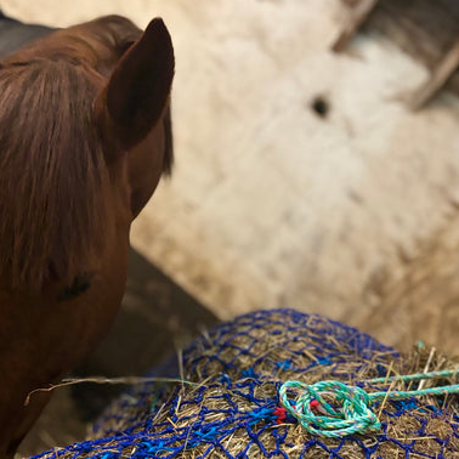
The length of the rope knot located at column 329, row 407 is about 9.5 centimeters.
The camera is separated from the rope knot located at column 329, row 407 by 74.7 centimeters.
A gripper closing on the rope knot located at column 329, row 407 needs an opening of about 5.2 centimeters.
